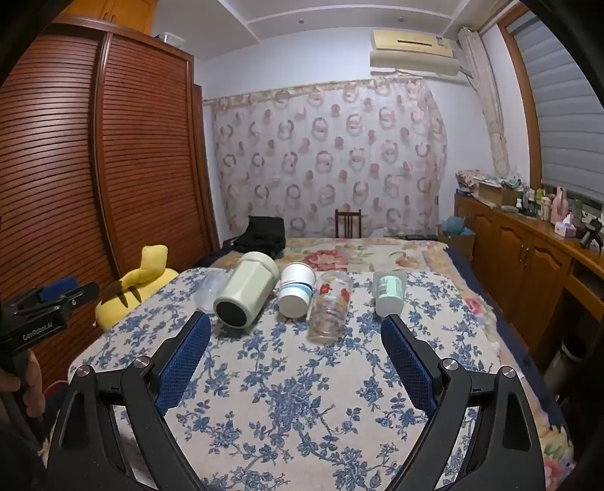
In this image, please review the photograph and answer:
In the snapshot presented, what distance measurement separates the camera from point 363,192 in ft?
6.72

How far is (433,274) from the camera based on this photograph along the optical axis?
18.29 inches

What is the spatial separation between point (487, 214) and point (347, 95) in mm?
1567

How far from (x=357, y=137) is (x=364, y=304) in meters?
1.91

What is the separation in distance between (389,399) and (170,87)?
157.8 centimetres

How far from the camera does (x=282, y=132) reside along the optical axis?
200.7cm

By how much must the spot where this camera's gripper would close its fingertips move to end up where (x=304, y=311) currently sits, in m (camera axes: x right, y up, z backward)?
(0.014, -0.063, -0.246)

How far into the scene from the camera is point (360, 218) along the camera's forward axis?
212.3cm

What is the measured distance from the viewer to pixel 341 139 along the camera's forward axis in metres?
1.92

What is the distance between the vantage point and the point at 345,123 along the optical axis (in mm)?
1863

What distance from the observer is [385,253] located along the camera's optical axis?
125.9cm

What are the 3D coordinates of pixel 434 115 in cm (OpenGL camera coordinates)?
(128.4, 124.7, -159.9)

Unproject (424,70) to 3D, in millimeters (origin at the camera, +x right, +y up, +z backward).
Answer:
(1211, 1697, -1443)

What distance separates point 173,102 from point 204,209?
0.73 meters

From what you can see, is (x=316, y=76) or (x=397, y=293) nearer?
(x=397, y=293)

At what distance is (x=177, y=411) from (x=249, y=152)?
2.28 meters

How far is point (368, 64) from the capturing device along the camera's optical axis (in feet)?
5.21

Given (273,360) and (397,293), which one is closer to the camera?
(273,360)

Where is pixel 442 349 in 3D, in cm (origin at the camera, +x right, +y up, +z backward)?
(20.8, -14.0, -26.1)

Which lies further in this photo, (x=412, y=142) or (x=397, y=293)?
(x=412, y=142)

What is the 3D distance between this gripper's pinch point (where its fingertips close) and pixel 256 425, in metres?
0.17

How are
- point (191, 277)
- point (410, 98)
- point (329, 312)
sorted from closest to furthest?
point (329, 312)
point (191, 277)
point (410, 98)

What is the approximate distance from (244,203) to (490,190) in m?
2.26

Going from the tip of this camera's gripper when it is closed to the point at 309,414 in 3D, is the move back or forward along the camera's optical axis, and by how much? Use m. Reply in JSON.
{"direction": "forward", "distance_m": 0.079}

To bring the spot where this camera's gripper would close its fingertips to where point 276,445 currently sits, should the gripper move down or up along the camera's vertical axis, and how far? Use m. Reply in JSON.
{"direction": "down", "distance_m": 0.160}

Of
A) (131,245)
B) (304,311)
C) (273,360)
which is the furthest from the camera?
(131,245)

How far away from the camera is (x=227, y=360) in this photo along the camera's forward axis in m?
0.29
